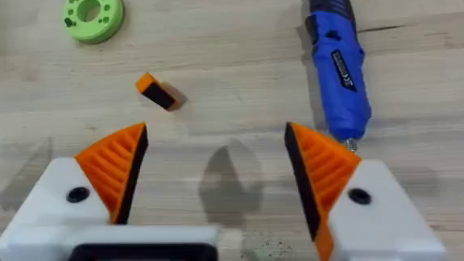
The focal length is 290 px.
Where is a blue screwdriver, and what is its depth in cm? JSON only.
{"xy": [338, 51], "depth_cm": 32.2}
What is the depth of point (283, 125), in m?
0.357
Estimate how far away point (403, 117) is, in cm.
33.5
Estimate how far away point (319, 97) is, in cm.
35.6
